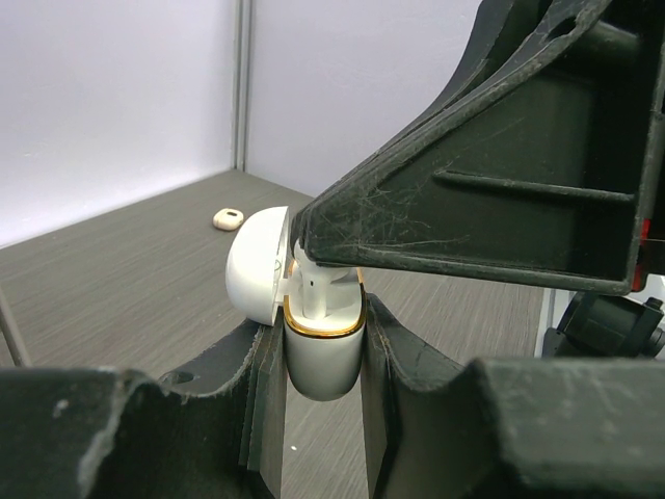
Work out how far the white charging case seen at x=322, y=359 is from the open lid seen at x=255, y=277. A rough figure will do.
Straight line: 3 cm.
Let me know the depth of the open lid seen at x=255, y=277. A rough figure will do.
About 10 cm from the camera.
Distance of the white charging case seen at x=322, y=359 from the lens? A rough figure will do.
The white charging case seen at x=322, y=359 sits about 11 cm away.
